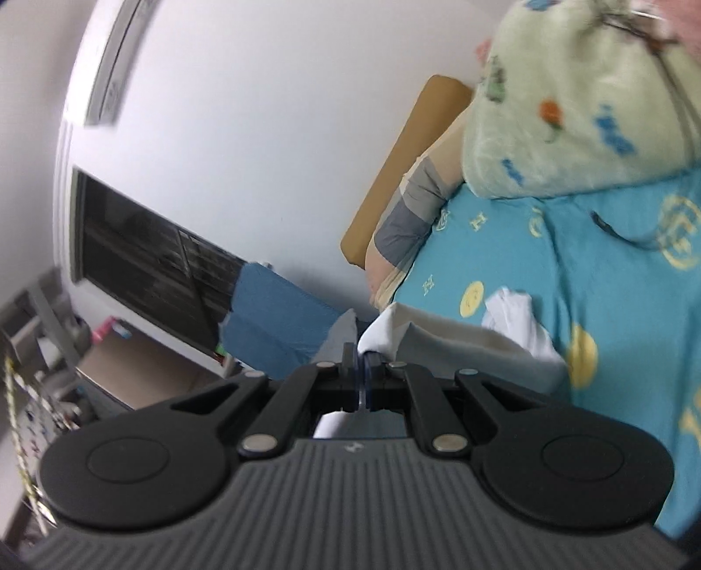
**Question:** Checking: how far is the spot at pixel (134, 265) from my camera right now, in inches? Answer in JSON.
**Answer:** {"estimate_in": 70.6}

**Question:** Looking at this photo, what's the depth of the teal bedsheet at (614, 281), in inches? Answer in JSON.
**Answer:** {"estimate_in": 11.2}

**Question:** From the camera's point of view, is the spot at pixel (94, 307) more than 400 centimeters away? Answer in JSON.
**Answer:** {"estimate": false}

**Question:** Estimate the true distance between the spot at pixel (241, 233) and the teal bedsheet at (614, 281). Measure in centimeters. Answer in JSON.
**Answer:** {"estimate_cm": 149.2}

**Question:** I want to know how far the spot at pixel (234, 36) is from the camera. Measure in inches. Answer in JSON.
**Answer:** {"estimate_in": 41.0}

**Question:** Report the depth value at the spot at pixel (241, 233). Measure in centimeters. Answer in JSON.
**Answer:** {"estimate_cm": 149.5}

